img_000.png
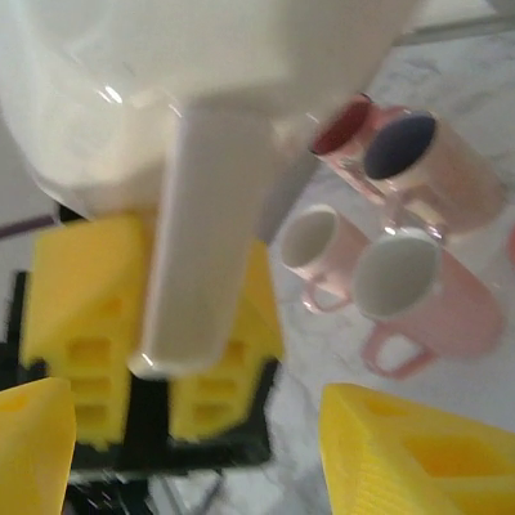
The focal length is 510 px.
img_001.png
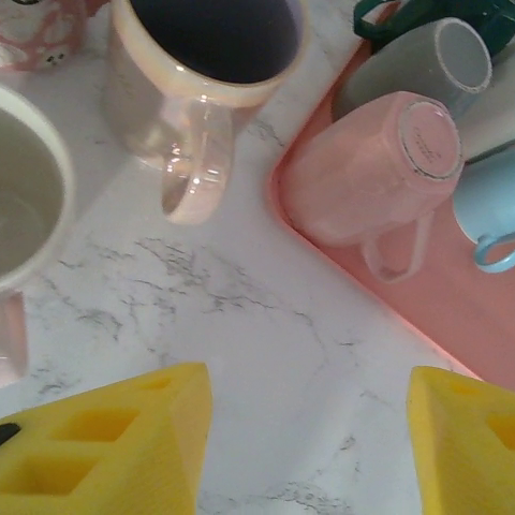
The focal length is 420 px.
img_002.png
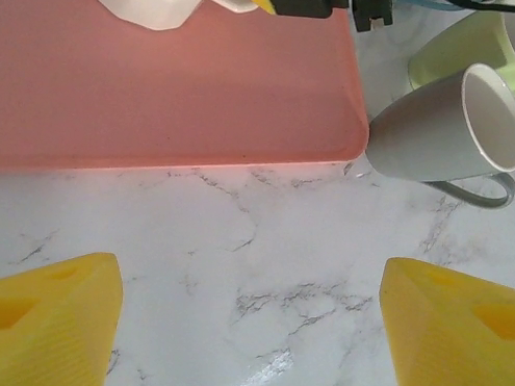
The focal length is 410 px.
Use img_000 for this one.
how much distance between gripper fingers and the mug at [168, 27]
around 66 mm
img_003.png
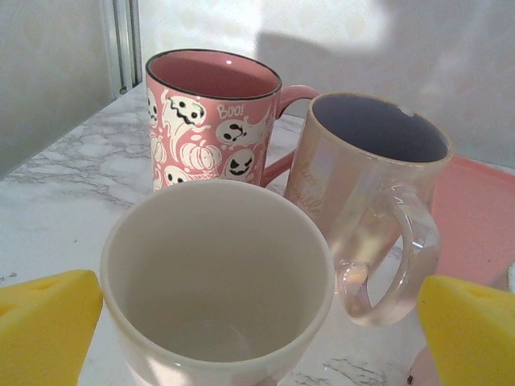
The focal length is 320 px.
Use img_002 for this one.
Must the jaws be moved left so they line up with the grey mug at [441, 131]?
no
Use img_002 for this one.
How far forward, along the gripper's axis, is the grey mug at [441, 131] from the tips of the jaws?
around 189 mm
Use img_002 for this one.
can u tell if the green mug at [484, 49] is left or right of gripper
right
